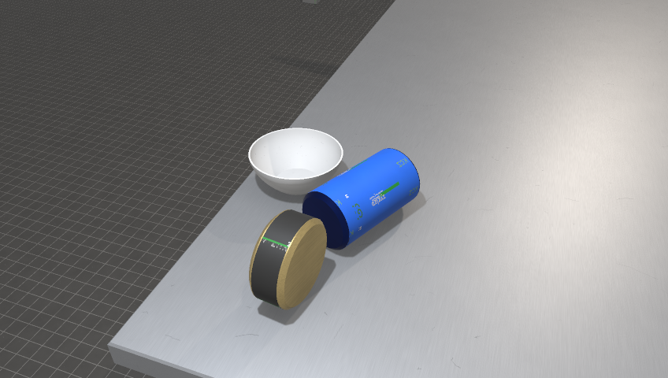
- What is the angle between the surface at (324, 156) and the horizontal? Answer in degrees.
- 54°
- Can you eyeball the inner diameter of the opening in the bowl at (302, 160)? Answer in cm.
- 11 cm
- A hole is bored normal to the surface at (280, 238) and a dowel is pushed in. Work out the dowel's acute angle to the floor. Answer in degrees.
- 67°
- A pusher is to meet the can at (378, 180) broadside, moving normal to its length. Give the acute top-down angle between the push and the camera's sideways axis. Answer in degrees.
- 44°
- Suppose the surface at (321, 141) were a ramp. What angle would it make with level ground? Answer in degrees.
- 69°
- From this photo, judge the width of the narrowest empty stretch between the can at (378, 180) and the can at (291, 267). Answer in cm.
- 2 cm
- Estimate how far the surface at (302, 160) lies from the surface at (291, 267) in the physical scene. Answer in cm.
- 24 cm
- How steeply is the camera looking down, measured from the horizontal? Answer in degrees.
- 37°
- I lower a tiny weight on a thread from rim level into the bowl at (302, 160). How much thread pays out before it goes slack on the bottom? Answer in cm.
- 4 cm
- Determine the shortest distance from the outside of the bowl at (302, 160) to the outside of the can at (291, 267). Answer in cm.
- 8 cm
